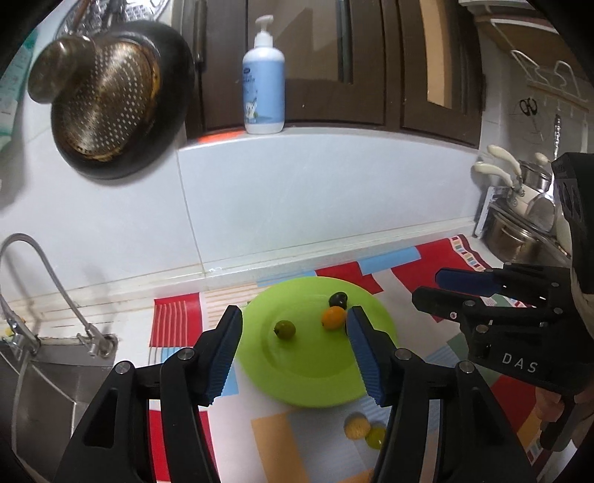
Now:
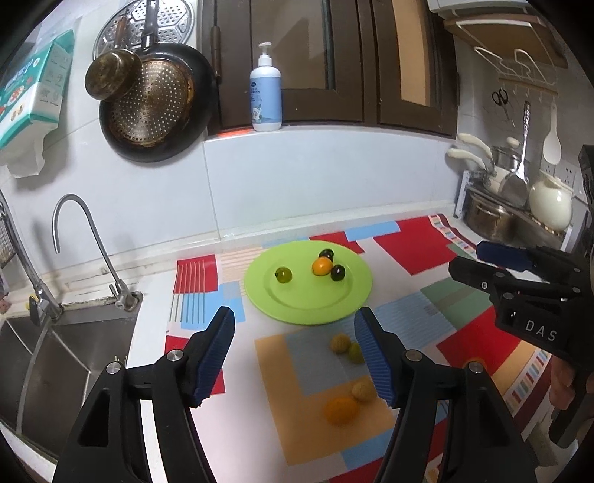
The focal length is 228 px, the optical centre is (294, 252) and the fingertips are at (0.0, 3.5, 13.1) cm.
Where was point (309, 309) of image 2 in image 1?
[318, 379]
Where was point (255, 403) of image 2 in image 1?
out of view
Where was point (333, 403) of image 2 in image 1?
out of view
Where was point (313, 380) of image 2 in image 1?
[324, 471]
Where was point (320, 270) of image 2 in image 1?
[331, 323]
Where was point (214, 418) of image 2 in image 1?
out of view
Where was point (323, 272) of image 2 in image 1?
[335, 326]
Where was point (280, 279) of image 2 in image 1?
[280, 337]
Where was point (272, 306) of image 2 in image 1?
[271, 376]
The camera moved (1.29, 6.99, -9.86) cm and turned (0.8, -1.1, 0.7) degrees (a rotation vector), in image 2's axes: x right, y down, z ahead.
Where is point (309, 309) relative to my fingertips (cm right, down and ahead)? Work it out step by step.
Same point in image 1: (318, 379)
Lens distortion: too large to triangulate
Depth ~ 33.8 cm
Right of the camera ~ 2.2 cm
Down from the camera ~ 8.7 cm
From the fingertips = (right, down, depth) - fingertips = (2.2, 8.7, 33.8) - (0.0, 3.5, 13.1) = (2.2, 5.2, 20.7) cm
Would the fingertips close on that exact spot? no
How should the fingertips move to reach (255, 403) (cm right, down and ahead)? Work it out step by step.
Same point in image 1: out of view, so can't triangulate
Depth ~ 22.0 cm
Right of the camera ~ -4.5 cm
Down from the camera ~ 17.5 cm
From the fingertips = (right, down, depth) - fingertips = (-4.5, 17.5, 22.0) - (0.0, 3.5, 13.1) = (-4.5, 14.0, 8.9) cm
Would the fingertips close on that exact spot? no
